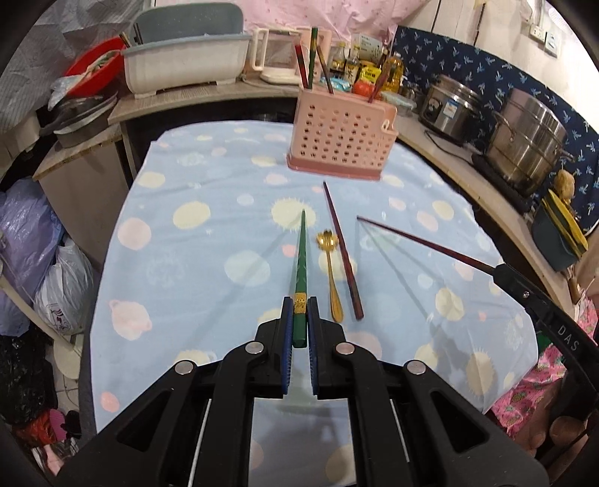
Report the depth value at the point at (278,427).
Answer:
0.145 metres
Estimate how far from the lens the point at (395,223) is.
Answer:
0.344 metres
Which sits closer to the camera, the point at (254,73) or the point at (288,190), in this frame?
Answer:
The point at (288,190)
